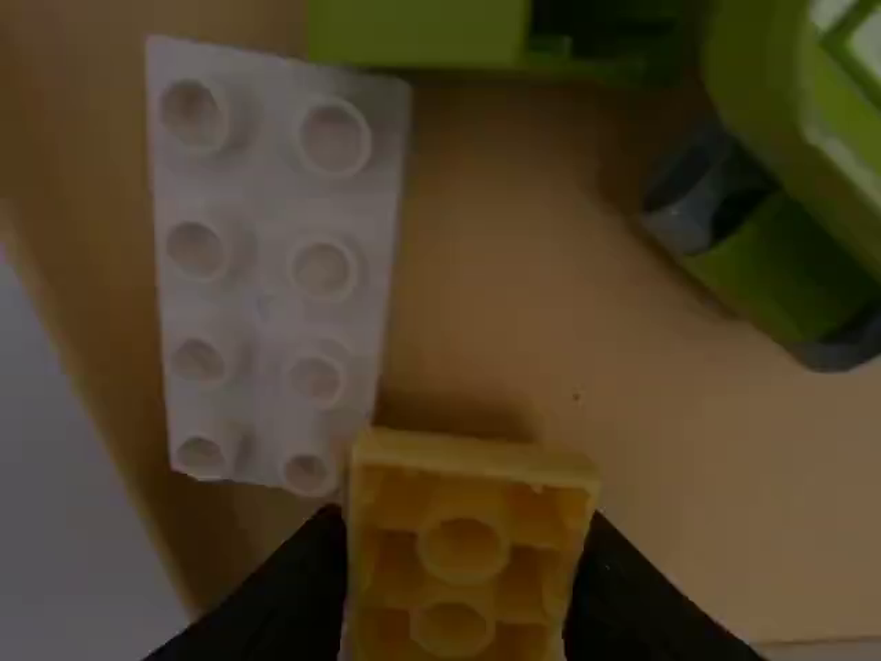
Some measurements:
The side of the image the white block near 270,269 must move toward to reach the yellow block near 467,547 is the right.
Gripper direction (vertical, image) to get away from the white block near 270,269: down.
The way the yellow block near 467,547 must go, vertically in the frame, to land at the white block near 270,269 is up.
